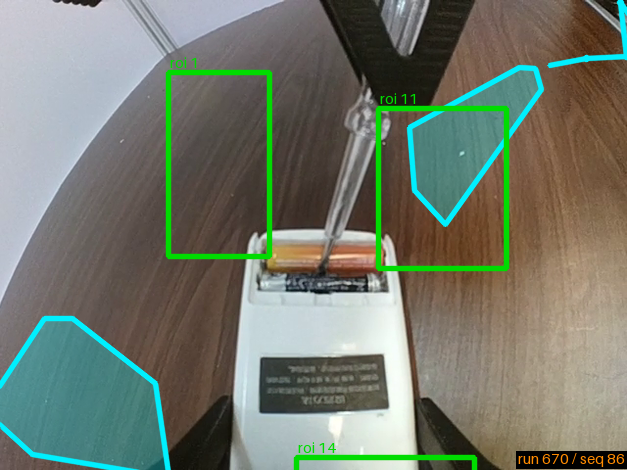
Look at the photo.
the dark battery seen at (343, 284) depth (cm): 11.1
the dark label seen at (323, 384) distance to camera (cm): 8.8
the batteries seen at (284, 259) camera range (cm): 11.7
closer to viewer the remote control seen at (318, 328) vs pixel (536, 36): remote control seen at (318, 328)
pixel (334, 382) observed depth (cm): 8.8
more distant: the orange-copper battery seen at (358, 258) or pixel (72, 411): pixel (72, 411)
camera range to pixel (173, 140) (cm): 28.0
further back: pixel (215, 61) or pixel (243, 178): pixel (215, 61)
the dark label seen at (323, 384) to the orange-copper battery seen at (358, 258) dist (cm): 4.6
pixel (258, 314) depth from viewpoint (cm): 10.0
